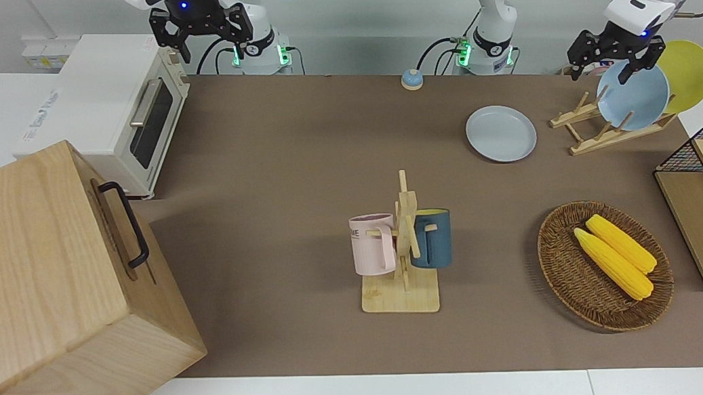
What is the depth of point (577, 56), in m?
0.752
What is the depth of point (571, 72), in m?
0.794
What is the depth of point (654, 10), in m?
0.613
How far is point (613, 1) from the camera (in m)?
0.634
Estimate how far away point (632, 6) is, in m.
0.622
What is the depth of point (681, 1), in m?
0.621
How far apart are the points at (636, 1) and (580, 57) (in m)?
0.144
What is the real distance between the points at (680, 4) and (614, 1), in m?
0.093
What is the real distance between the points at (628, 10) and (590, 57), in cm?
14.0
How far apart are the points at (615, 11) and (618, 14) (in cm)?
0.7
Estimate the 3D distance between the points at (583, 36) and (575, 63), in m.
0.051
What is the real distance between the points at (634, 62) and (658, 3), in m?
0.154
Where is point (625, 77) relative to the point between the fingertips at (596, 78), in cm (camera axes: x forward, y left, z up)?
-1.9, -4.4, -0.2
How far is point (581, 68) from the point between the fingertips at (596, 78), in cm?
6.0
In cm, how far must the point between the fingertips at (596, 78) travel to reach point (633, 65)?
6.6
